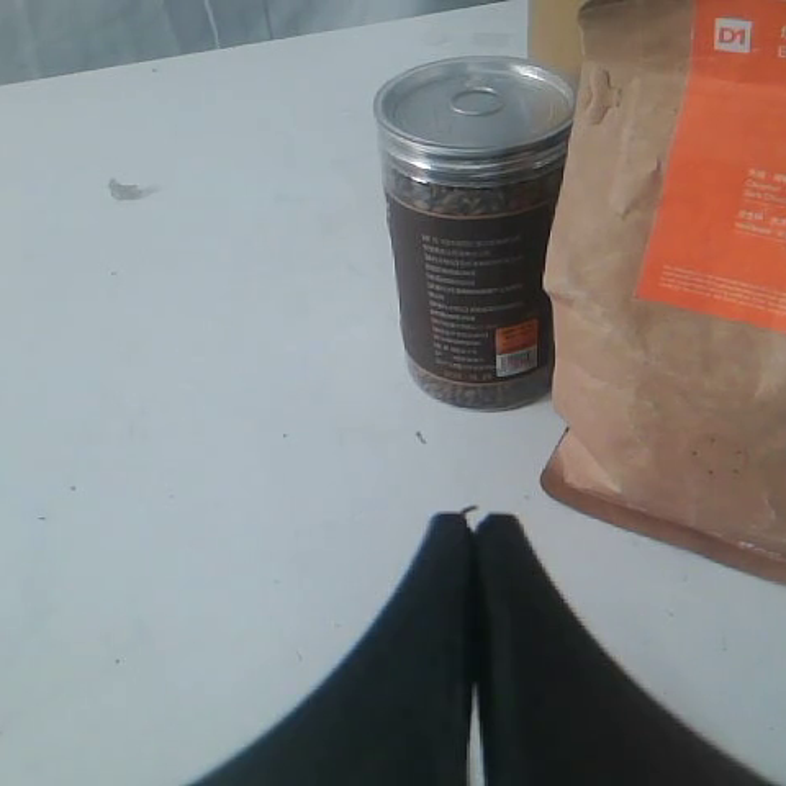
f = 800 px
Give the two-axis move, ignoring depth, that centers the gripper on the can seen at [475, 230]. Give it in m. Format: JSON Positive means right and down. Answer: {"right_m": 0.002, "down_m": -0.017}
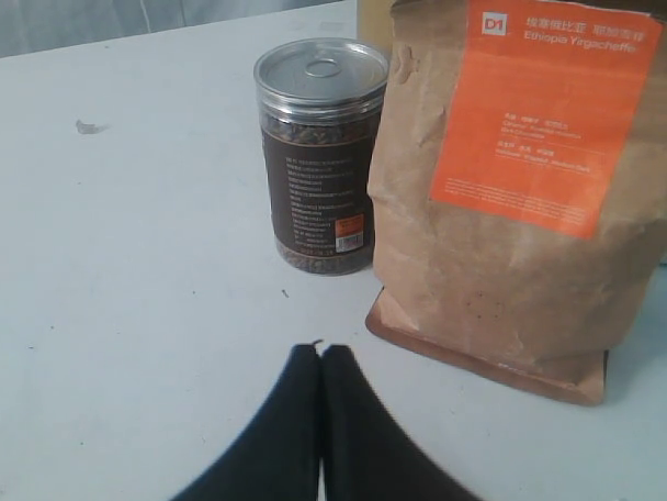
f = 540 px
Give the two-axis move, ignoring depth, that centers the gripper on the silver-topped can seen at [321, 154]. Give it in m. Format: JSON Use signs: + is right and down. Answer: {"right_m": 0.002, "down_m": -0.017}
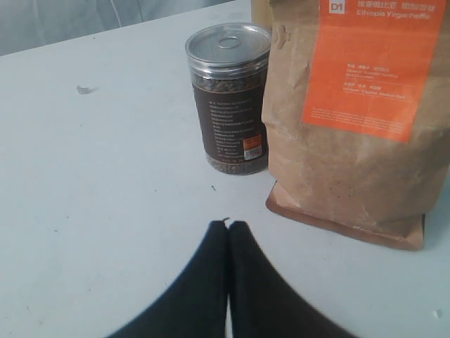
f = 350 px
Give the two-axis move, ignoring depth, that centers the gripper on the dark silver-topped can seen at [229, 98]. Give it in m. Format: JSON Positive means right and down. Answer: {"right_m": 0.003, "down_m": -0.017}
